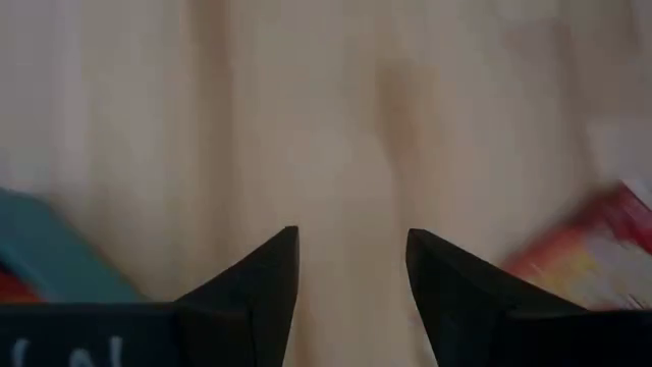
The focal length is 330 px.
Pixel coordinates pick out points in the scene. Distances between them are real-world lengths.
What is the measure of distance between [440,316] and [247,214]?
0.175 m

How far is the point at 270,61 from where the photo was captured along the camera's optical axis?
0.246m

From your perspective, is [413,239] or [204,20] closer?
[413,239]

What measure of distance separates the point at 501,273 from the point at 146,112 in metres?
0.258

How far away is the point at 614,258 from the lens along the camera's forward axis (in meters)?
0.206

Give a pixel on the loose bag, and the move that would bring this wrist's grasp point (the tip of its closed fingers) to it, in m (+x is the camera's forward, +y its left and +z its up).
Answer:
(585, 250), offset (0.100, -0.155, -0.022)

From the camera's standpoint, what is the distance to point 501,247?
0.223 m

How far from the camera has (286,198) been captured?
0.767 feet

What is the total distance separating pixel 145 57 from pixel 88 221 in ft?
0.427

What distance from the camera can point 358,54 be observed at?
0.244 meters

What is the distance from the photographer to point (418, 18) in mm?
245

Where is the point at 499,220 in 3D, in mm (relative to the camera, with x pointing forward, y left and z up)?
(225, -118, -23)

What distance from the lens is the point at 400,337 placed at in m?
0.220

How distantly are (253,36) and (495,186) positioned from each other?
0.208m

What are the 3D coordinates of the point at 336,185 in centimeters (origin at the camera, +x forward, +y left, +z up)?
(23.3, -0.6, 0.1)

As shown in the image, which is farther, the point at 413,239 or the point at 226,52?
the point at 226,52

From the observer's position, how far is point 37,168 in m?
0.245
